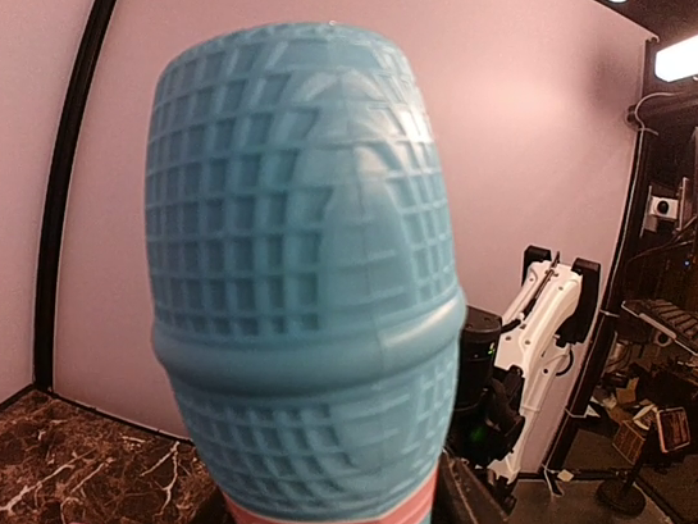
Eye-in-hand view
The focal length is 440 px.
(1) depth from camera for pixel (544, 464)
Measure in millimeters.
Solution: Around 759 mm.
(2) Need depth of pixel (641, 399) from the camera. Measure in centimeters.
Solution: Looks like 296.1 cm.
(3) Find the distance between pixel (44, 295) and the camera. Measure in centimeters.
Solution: The camera is 66.7 cm from pixel (44, 295).
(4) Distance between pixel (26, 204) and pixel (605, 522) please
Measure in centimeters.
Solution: Approximately 114.8 cm.
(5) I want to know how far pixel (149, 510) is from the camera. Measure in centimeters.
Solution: 47.5 cm.
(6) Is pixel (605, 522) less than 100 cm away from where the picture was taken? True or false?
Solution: True
